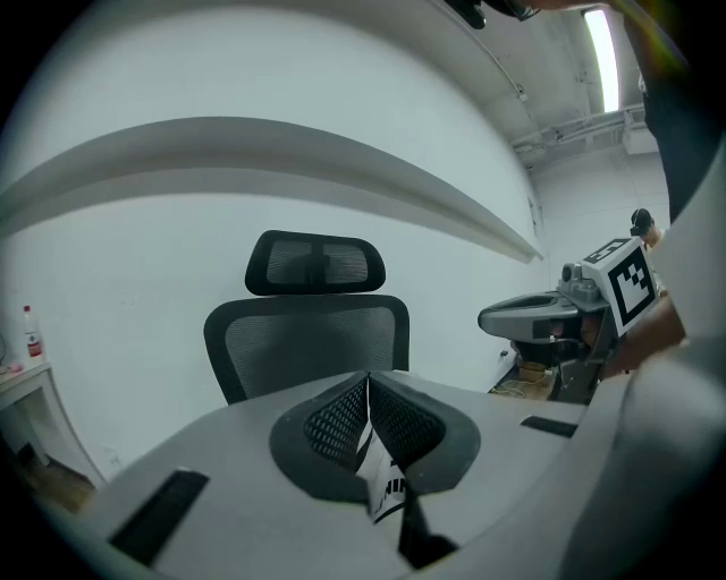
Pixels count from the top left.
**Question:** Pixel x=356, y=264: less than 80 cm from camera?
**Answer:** Yep.

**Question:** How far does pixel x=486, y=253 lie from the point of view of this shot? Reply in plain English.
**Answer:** That's 98.1 cm.

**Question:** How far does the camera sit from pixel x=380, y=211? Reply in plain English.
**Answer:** I'd estimate 58.9 cm.

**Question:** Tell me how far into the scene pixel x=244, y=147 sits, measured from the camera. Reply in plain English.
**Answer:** Pixel x=244, y=147 sits about 34.7 cm away.

